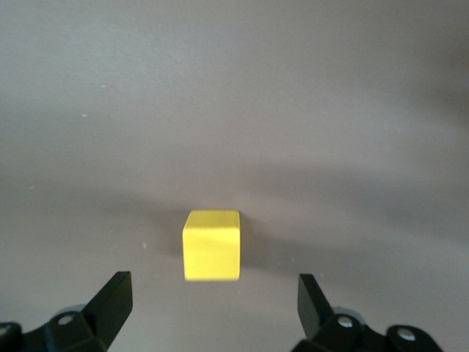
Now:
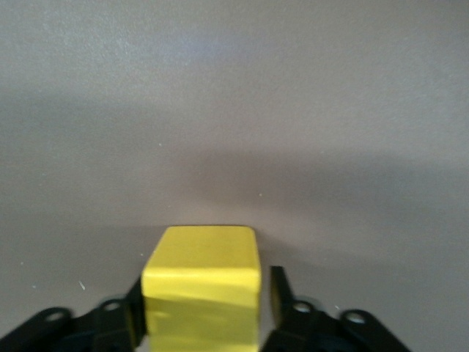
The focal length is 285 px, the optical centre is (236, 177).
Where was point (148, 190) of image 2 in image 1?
[185, 190]
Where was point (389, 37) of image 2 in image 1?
[316, 110]
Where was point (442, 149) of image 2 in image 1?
[348, 169]
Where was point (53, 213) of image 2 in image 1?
[130, 202]
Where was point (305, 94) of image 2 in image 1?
[272, 139]
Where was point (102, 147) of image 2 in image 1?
[160, 166]
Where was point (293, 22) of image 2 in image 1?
[265, 102]
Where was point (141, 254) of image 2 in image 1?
[179, 227]
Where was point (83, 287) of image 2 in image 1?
[145, 246]
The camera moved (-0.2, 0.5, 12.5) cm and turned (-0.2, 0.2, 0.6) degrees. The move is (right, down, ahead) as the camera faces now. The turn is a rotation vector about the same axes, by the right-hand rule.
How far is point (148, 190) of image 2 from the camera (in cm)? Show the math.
In image 1: (185, 190)
Lens distortion: small
With the camera's turn undone = (185, 190) rotated by (0.2, -0.2, -0.6) degrees = (184, 190)
Disparity in x = 184 - 148 = 36 px
Pixels from centre = 184 - 236 = -52 px
Depth = (focal length * move right - pixels from centre * move ahead) / disparity = (285 * (-0.2) - (-52) * 12.5) / 36 = (-57 - (-650)) / 36 = 593 / 36 = 16.5 cm
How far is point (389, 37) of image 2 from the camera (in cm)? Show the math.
In image 1: (316, 110)
Lens distortion: small
With the camera's turn undone = (316, 110) rotated by (0.2, -0.2, -0.6) degrees = (314, 108)
Disparity in x = 314 - 389 = -75 px
Pixels from centre = 314 - 236 = 78 px
Depth = (focal length * move right - pixels from centre * move ahead) / disparity = (285 * (-0.2) - 78 * 12.5) / (-75) = (-57 - 975) / (-75) = -1032 / (-75) = 13.8 cm
